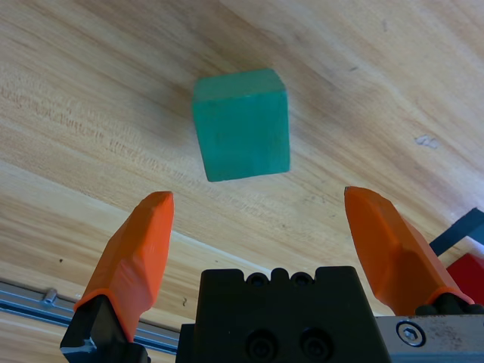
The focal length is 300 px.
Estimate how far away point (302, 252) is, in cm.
23.4
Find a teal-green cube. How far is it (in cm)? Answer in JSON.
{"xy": [240, 117], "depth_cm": 12.7}
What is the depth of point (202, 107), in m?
0.124
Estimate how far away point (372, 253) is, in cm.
11.2
